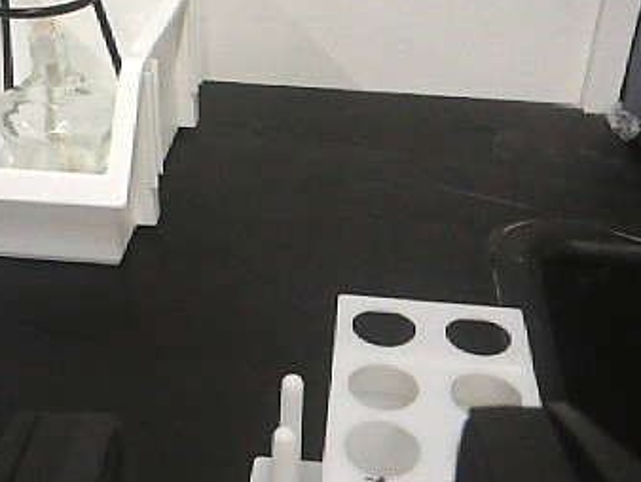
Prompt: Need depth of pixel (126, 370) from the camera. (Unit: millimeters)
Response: roughly 460 millimeters

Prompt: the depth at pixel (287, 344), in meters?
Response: roughly 0.48 meters

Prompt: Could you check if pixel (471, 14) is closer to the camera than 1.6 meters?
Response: yes

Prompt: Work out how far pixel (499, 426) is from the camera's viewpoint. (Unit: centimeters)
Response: roughly 11 centimeters

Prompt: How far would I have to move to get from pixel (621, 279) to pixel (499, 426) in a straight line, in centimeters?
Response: roughly 47 centimeters

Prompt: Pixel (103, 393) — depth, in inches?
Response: roughly 18 inches

